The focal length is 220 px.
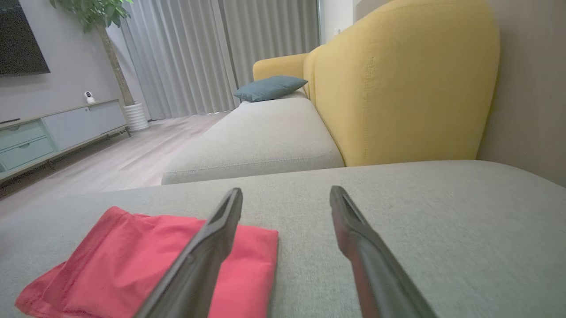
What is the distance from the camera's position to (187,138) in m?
2.35

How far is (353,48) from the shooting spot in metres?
0.51

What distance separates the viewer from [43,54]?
6.848 feet

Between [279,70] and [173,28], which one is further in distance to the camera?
[173,28]

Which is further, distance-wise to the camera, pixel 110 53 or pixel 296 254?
pixel 110 53

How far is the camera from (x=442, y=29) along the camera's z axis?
41.0cm

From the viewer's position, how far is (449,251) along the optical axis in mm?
215

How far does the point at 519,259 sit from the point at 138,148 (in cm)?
270.2

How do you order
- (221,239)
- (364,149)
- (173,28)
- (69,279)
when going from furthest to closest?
1. (173,28)
2. (364,149)
3. (69,279)
4. (221,239)

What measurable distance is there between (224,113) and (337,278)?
12.099 feet

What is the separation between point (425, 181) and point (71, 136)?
9.441 ft

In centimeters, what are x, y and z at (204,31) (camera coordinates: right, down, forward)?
(-116.2, -215.6, 319.1)

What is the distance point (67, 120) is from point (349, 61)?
8.843ft

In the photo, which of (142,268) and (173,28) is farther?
(173,28)

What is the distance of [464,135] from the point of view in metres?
0.49

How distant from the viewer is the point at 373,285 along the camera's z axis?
6.3cm

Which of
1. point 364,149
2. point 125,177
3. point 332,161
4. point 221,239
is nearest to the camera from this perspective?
point 221,239

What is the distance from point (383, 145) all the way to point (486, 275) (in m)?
0.37

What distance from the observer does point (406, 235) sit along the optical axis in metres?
0.24

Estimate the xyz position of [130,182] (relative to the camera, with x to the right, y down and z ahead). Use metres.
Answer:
(-1.034, 0.039, 1.462)

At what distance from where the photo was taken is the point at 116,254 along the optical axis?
21.4cm

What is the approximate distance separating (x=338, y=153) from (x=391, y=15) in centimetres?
34.4

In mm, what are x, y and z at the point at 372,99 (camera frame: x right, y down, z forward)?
(198, -173, 483)
